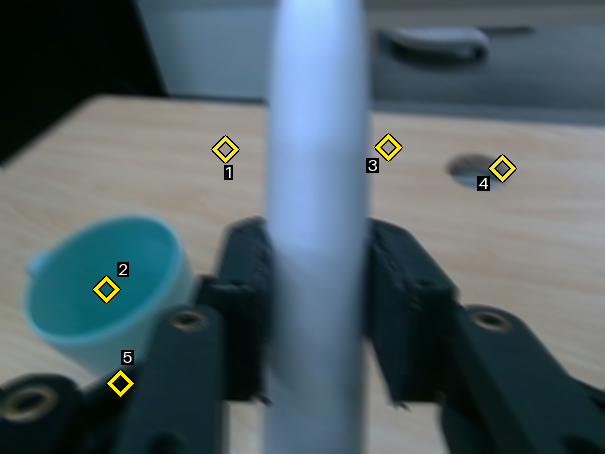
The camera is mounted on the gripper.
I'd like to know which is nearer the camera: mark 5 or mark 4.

mark 5

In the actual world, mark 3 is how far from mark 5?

around 397 millimetres

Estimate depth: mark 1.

around 467 millimetres

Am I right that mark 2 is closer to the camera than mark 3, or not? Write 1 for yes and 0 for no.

1

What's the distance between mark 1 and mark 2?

around 244 millimetres

